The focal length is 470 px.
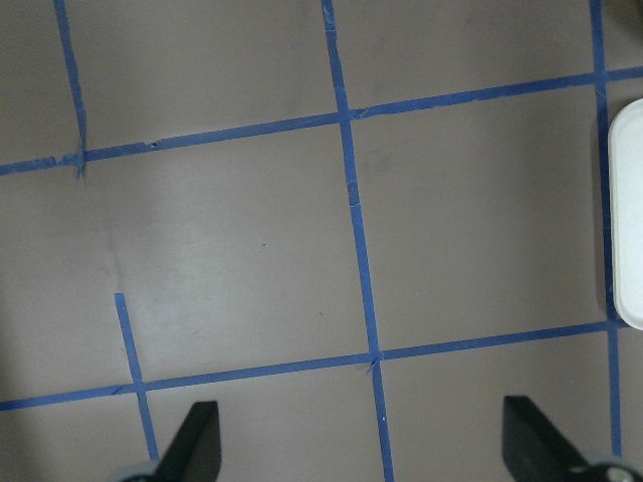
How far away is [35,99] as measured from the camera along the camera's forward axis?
0.439 metres

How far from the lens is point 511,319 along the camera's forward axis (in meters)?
0.467

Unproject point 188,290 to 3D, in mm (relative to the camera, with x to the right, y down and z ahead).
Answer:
(-135, 50, 468)

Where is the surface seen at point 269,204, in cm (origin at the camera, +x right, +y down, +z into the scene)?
(-5.2, -3.6, 45.3)

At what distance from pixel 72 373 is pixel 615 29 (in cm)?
62.4

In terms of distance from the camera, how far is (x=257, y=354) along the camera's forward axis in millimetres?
477

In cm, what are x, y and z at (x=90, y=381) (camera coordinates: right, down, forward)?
(-24.2, 14.6, 48.5)

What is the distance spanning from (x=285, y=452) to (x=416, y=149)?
13.39 inches

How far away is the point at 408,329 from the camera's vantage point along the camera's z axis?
470 mm

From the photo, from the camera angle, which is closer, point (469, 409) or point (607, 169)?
point (607, 169)

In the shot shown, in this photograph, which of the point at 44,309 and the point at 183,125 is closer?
the point at 183,125

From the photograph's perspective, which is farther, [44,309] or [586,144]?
[44,309]

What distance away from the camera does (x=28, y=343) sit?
480 mm

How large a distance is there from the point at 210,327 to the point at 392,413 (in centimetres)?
20.7

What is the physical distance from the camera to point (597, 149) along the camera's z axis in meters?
0.439

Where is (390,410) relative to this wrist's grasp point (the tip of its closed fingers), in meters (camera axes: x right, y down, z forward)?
(0.057, 0.118, 0.325)

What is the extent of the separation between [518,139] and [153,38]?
0.352 meters

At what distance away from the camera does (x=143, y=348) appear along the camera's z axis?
0.478 m

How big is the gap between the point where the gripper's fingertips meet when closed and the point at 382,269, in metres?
0.306

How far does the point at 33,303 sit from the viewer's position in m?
0.472

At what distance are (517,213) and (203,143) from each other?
12.14 inches

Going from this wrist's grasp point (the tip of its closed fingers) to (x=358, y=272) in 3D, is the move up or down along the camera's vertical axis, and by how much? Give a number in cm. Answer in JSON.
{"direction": "up", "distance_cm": 2.6}

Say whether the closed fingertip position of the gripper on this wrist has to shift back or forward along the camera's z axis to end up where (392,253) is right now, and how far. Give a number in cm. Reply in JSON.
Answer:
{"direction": "forward", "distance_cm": 29.8}

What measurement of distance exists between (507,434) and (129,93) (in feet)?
1.403

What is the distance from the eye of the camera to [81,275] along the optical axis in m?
0.466
